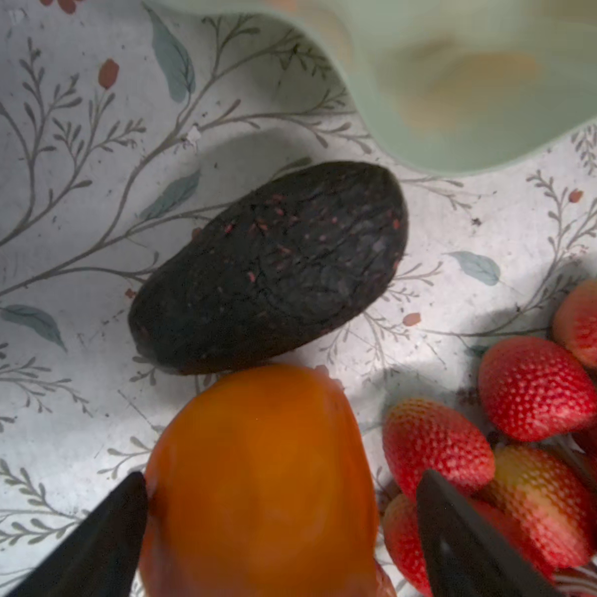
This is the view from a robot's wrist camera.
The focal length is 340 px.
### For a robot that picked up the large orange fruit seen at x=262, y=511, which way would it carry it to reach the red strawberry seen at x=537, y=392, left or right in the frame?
right

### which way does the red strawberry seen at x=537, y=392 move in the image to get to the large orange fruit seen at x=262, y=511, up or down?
down

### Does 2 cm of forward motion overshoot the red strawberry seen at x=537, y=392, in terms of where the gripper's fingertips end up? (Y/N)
N

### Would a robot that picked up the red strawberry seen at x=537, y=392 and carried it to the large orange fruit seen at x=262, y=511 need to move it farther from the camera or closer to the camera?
closer

